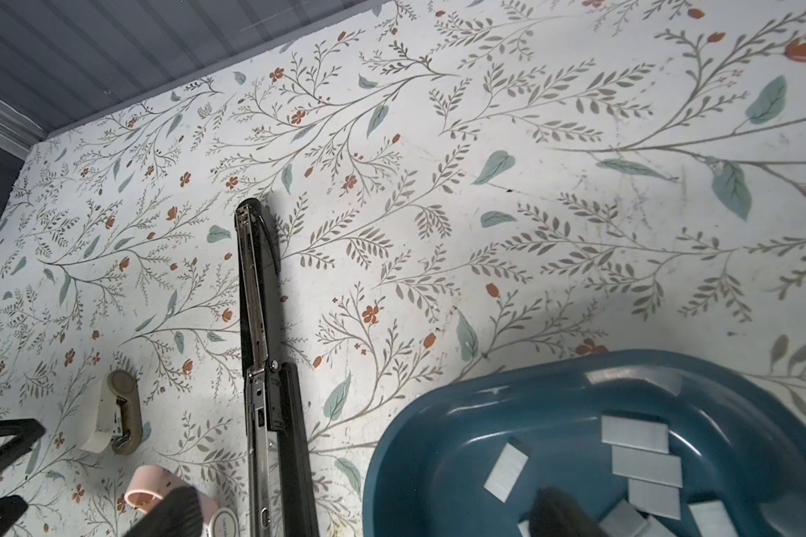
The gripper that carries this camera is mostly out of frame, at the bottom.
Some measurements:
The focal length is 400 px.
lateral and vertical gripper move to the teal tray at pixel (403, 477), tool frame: 2.1 cm right, then 8.4 cm down
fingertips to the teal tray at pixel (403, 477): 11.5 cm
